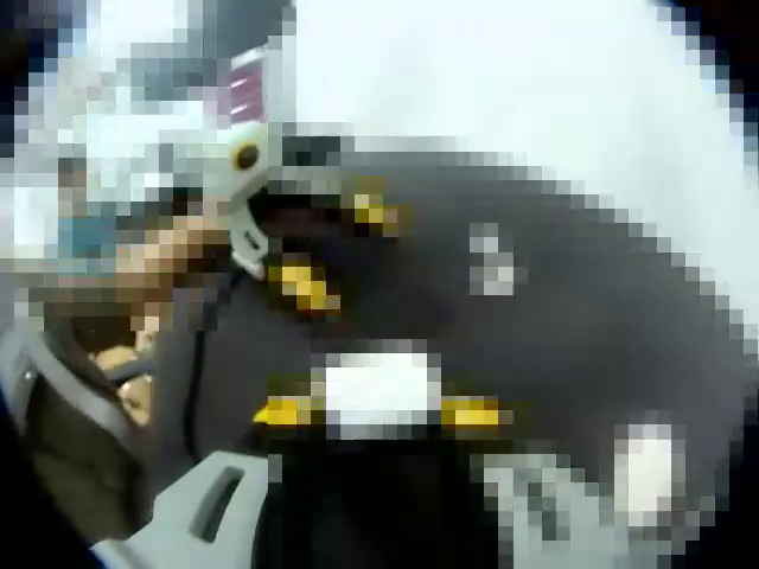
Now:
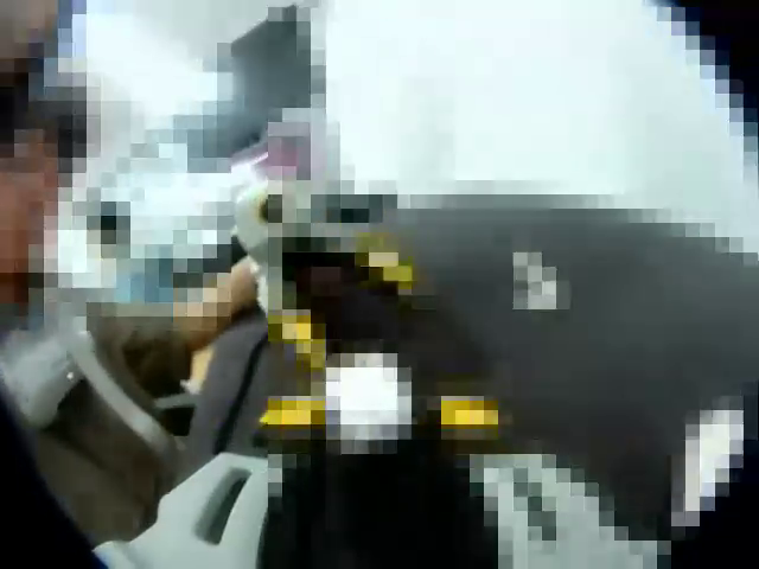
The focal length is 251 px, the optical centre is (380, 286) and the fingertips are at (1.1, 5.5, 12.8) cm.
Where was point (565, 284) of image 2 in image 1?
[522, 268]
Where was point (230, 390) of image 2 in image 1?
[188, 355]
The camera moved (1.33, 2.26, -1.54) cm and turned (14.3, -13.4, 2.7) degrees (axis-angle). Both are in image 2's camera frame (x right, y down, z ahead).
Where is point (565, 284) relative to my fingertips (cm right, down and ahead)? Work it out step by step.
Match in image 1: (522, 268)
Lens distortion: too large to triangulate
Estimated depth ≈ 17.7 cm
Right of the camera ≈ 16.3 cm
Down from the camera ≈ -0.2 cm
Offset = (right, down, depth) - fingertips = (16.3, -0.2, 17.7) - (1.1, 5.5, 12.8) = (15.2, -5.7, 4.9) cm
Is that point where the fingertips would close? no
